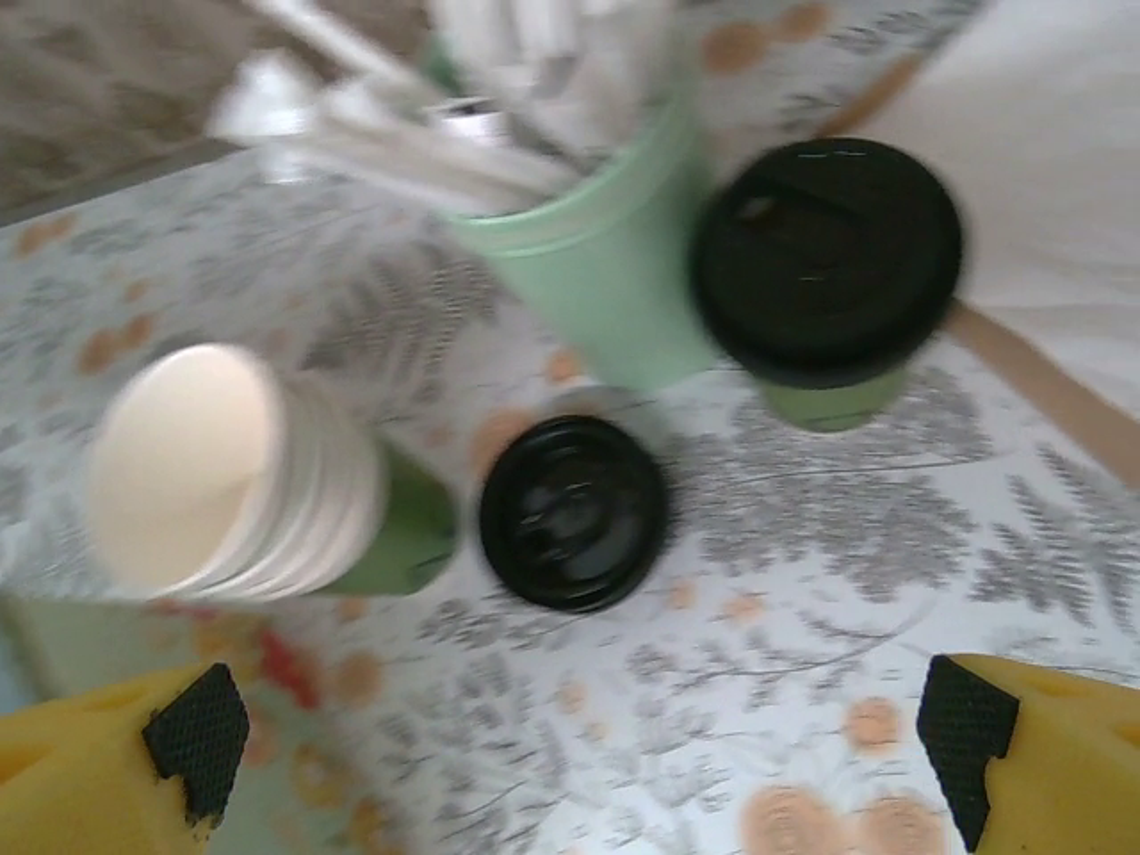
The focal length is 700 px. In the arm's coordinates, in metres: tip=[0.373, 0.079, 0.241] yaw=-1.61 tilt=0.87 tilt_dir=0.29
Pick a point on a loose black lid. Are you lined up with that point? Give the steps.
Loose black lid: pixel (574, 513)
Going straight down, the gripper lands at: (771, 690)
Error right in the image: about -0.080 m
Error up in the image: about 0.080 m
Image right, in the arm's axes = (cos(yaw), sin(yaw)) = (cos(-1.61), sin(-1.61)) = (-0.039, -0.999)
Image up, in the arm's axes = (-sin(yaw), cos(yaw)) = (0.999, -0.039)
Move = error right * image right + error up * image up = -0.080 * (-0.039, -0.999) + 0.080 * (0.999, -0.039) = (0.083, 0.077) m
Goal = tip + move = (0.373, 0.079) + (0.083, 0.077) = (0.456, 0.156) m
Length of the move = sqrt(0.083^2 + 0.077^2) = 0.113 m
Lined up (within 0.02 m)? 0.113 >= 0.02, so no
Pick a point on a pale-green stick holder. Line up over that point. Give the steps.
Pale-green stick holder: pixel (588, 252)
Going straight down, the gripper lands at: (771, 690)
Error right in the image: about -0.031 m
Error up in the image: about 0.141 m
Image right, in the arm's axes = (cos(yaw), sin(yaw)) = (cos(-1.61), sin(-1.61)) = (-0.039, -0.999)
Image up, in the arm's axes = (-sin(yaw), cos(yaw)) = (0.999, -0.039)
Move = error right * image right + error up * image up = -0.031 * (-0.039, -0.999) + 0.141 * (0.999, -0.039) = (0.142, 0.025) m
Goal = tip + move = (0.373, 0.079) + (0.142, 0.025) = (0.515, 0.104) m
Length of the move = sqrt(0.142^2 + 0.025^2) = 0.144 m
Lined up already (within 0.02 m)? 0.144 >= 0.02, so no
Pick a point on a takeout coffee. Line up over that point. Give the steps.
Takeout coffee: pixel (823, 268)
Going straight down, the gripper lands at: (771, 690)
Error right in the image: about 0.042 m
Error up in the image: about 0.121 m
Image right, in the arm's axes = (cos(yaw), sin(yaw)) = (cos(-1.61), sin(-1.61)) = (-0.039, -0.999)
Image up, in the arm's axes = (-sin(yaw), cos(yaw)) = (0.999, -0.039)
Move = error right * image right + error up * image up = 0.042 * (-0.039, -0.999) + 0.121 * (0.999, -0.039) = (0.119, -0.047) m
Goal = tip + move = (0.373, 0.079) + (0.119, -0.047) = (0.492, 0.032) m
Length of the move = sqrt(0.119^2 + (-0.047)^2) = 0.128 m
Lined up already (within 0.02 m)? 0.128 >= 0.02, so no
